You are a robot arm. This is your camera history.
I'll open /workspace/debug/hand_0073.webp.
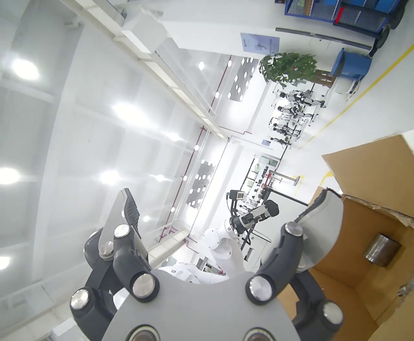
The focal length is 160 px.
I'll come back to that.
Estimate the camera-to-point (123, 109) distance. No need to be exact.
The depth is 3.3 metres.
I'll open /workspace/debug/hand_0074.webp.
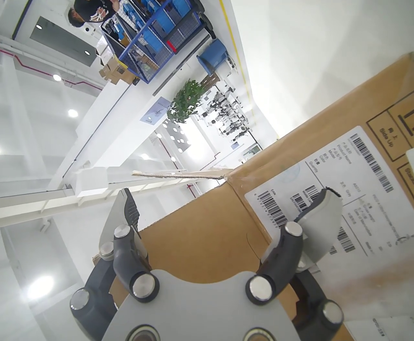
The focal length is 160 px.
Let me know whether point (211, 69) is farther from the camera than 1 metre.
Yes
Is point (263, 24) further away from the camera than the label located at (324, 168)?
Yes
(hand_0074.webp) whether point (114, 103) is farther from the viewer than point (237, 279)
Yes
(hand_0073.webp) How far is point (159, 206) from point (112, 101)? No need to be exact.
Around 3.3 metres, point to point.
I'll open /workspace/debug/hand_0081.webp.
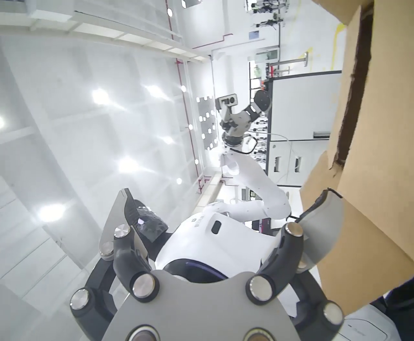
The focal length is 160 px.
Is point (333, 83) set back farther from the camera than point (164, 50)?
No
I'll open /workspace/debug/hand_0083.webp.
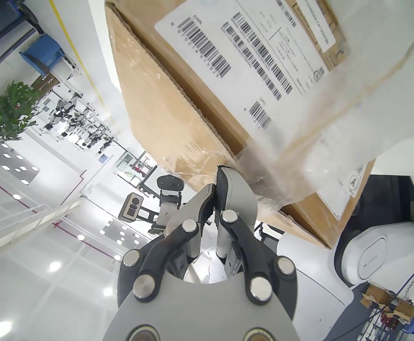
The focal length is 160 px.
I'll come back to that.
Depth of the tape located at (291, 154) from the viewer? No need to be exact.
The camera is 0.1 metres from the tape located at (291, 154).
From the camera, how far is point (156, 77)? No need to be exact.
Roughly 0.1 metres from the viewpoint.
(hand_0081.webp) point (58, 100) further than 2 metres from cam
Yes
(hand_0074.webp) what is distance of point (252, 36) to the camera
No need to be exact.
It's roughly 0.3 metres from the lens.
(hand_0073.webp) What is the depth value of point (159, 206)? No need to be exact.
About 5.1 metres from the camera.
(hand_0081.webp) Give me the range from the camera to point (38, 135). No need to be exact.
Maybe 2.4 metres.
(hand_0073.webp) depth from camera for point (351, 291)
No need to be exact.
Looks like 0.4 metres.
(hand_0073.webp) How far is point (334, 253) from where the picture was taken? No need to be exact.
Looks like 0.4 metres.
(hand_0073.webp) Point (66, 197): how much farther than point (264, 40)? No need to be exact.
by 0.6 metres
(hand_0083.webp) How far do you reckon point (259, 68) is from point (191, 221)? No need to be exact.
About 0.1 metres apart.
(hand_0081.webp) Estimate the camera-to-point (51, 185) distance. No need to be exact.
I'd estimate 2.6 metres.
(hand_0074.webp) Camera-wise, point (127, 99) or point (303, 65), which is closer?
The closer one is point (303, 65).
